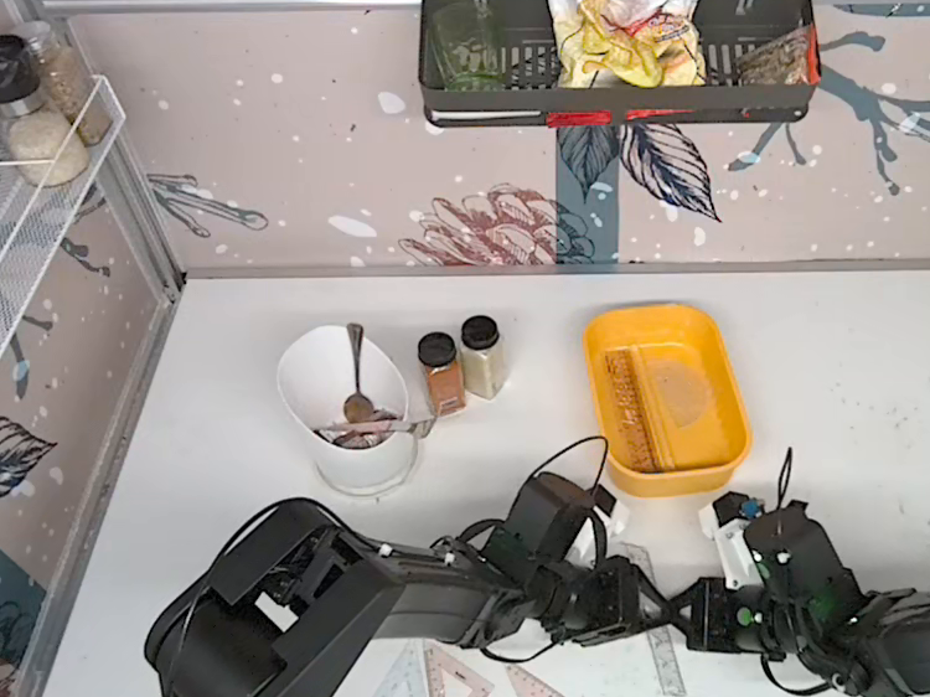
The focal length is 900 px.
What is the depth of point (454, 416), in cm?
107.3
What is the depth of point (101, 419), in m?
1.138
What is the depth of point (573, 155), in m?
1.168
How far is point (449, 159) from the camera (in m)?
1.156
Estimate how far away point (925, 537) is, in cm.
97.3
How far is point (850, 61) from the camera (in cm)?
106.4
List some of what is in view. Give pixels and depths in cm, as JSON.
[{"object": "pink long stencil ruler", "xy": [629, 387], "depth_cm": 109.4}, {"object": "white bowl", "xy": [372, 458], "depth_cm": 95.4}, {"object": "spice jar orange powder", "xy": [447, 380], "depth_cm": 104.7}, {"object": "glass jar on shelf", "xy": [67, 79], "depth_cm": 86.3}, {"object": "metal spoon in bowl", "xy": [358, 408], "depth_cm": 102.7}, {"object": "spice jar pale powder", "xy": [484, 357], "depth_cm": 103.6}]
